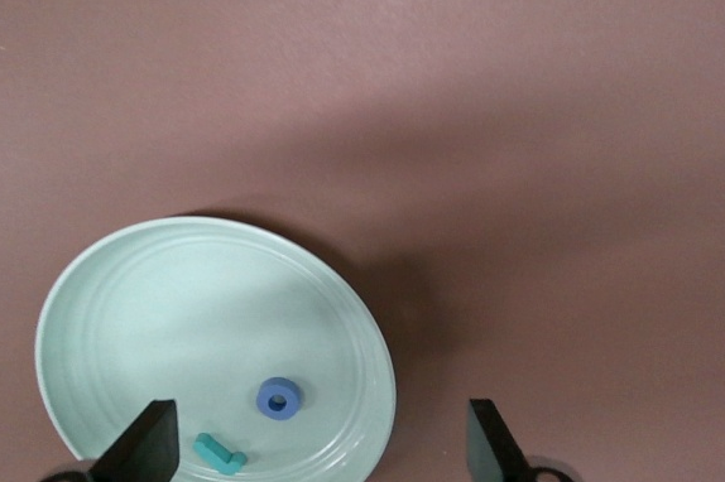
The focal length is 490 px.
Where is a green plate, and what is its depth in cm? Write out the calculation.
Position in the image: (137, 283)
Opposite edges: (35, 369), (393, 369)
Span in the image = 393 - 35 = 358 px
True span ≈ 19.5 cm
Distance = focal length · true span / span in the image = 490 · 19.5 / 358 = 26.7 cm
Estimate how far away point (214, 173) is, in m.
0.254
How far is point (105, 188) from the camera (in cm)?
26.0
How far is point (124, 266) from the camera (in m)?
0.262
